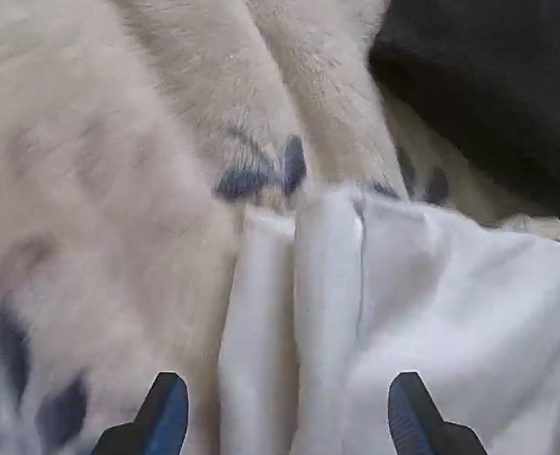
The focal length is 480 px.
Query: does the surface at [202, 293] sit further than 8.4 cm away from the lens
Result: yes
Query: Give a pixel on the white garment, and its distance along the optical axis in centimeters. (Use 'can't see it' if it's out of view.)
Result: [360, 351], 13.4 cm
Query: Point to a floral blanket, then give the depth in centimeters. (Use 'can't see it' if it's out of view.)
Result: [49, 39], 11.9 cm
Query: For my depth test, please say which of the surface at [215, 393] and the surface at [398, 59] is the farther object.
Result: the surface at [398, 59]
